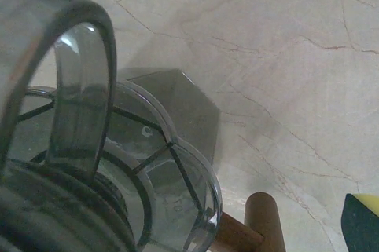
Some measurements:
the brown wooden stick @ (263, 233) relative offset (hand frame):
0.02 m to the right, 0.04 m down, 0.03 m forward
